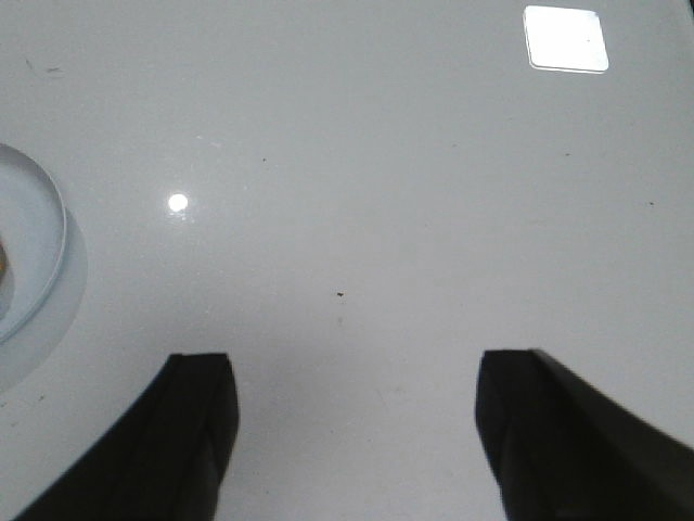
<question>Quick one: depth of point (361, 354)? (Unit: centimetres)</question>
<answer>The depth is 37.4 centimetres.</answer>
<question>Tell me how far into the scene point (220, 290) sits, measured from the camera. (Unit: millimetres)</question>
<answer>About 385 millimetres from the camera.</answer>
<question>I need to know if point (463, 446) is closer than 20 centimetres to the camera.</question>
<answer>No</answer>
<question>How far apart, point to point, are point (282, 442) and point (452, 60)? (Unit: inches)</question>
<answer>About 14.4 inches, straight-line.</answer>
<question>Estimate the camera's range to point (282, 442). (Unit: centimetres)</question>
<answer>That's 34.5 centimetres.</answer>
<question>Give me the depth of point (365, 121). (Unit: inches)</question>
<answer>Roughly 18.2 inches from the viewpoint.</answer>
